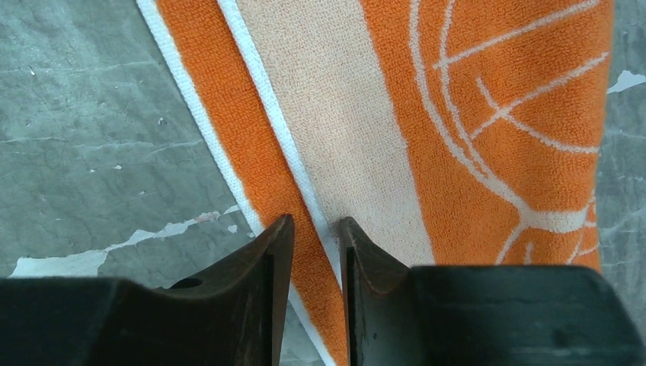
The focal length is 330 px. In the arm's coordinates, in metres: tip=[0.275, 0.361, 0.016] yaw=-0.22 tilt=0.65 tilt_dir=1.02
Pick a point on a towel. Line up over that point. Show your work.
Towel: pixel (398, 113)
Spot straight below the gripper: (315, 222)
Offset right in the image ≈ 0.035 m
Offset up in the image ≈ 0.048 m
Image right, in the arm's axes = (cos(yaw), sin(yaw)) = (cos(-0.22), sin(-0.22)) = (0.976, -0.218)
Image up, in the arm's axes = (-sin(yaw), cos(yaw)) = (0.218, 0.976)
Move = offset right · image right + offset up · image up = 0.035 · (0.976, -0.218) + 0.048 · (0.218, 0.976) = (0.045, 0.039) m
Goal = tip + move = (0.275, 0.361) + (0.045, 0.039) = (0.320, 0.400) m
Length of the move = √(0.045² + 0.039²) = 0.060 m
Lined up to begin with (within 0.02 m)? 0.060 ≥ 0.02, so no
